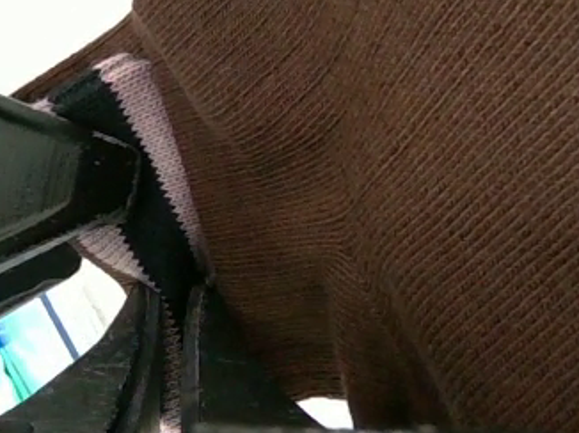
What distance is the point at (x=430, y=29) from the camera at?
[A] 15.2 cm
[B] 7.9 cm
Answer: B
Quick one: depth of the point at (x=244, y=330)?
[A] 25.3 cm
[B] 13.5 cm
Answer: B
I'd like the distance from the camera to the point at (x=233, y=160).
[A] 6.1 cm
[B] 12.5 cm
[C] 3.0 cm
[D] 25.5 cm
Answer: B
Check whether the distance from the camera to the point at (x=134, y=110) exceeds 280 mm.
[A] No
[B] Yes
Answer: A
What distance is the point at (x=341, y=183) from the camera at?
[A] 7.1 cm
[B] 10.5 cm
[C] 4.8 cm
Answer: B
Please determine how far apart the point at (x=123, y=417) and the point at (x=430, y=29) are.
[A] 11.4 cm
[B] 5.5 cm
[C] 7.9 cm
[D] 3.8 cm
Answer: B
